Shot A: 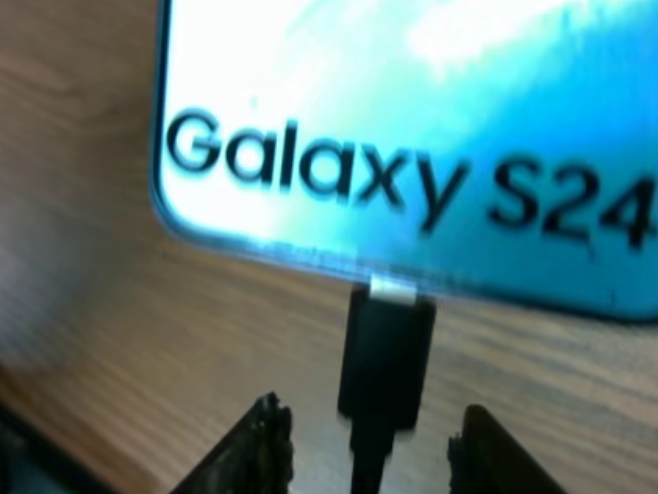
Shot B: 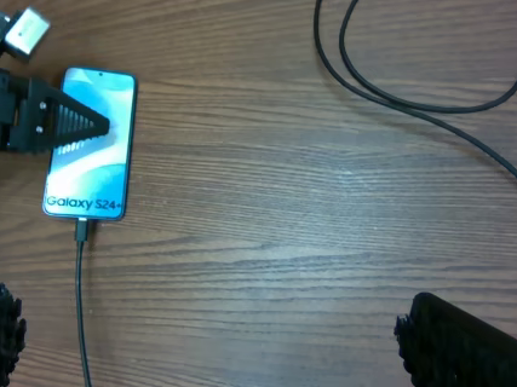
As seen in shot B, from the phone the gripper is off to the right.
